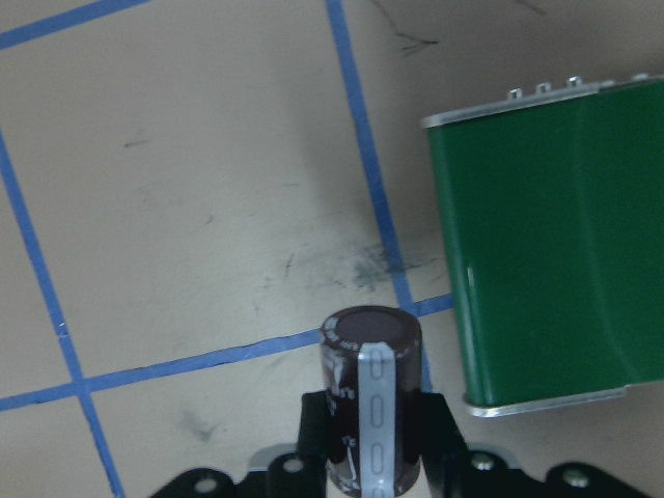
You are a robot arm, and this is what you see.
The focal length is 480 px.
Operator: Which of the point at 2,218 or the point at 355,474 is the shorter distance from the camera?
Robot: point at 355,474
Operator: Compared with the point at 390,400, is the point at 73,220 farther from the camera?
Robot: yes
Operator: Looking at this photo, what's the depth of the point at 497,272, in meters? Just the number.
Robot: 0.248
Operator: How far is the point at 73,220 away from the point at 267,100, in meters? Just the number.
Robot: 0.158
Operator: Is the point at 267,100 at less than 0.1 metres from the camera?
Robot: no
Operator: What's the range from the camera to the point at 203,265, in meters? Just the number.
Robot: 0.329
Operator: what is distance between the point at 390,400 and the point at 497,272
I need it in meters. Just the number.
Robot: 0.133
